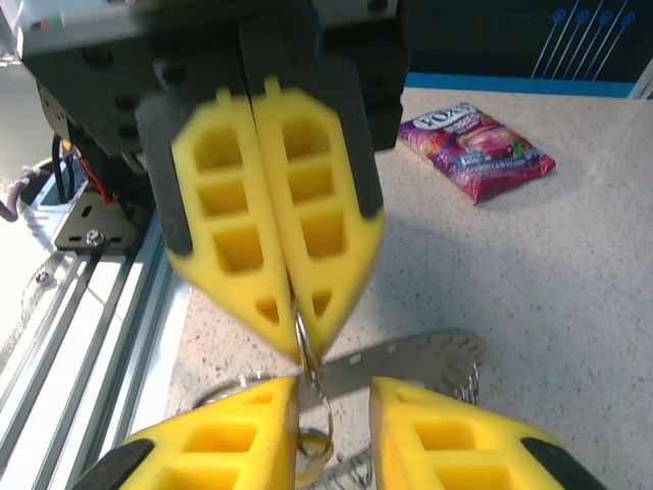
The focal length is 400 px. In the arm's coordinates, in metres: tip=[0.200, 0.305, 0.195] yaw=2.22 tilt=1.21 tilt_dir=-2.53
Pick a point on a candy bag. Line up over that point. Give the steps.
Candy bag: pixel (474, 143)
Going straight down, the gripper lands: below the picture
Offset right in the picture ≈ 0.179 m
Offset up in the picture ≈ 0.357 m
Picture right, in the arm's axes = (cos(yaw), sin(yaw)) = (cos(2.22), sin(2.22)) = (-0.605, 0.797)
Picture up, in the arm's axes = (-sin(yaw), cos(yaw)) = (-0.797, -0.605)
Move = offset right * picture right + offset up * picture up = 0.179 * (-0.605, 0.797) + 0.357 * (-0.797, -0.605) = (-0.393, -0.073) m
New position = tip + move = (0.200, 0.305) + (-0.393, -0.073) = (-0.193, 0.232) m
Length of the move = sqrt((-0.393)^2 + (-0.073)^2) = 0.400 m
Already lined up (within 0.02 m)? 0.400 >= 0.02, so no
